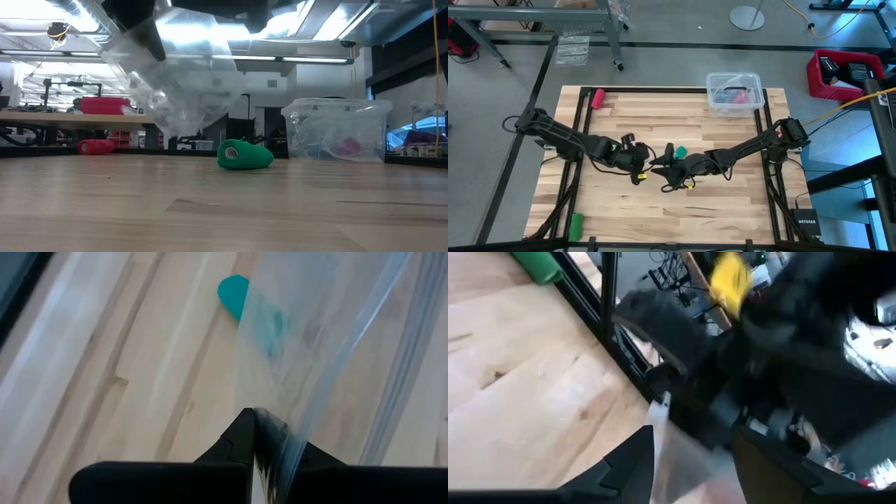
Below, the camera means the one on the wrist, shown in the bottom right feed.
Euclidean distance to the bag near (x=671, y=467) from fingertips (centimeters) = 6.5
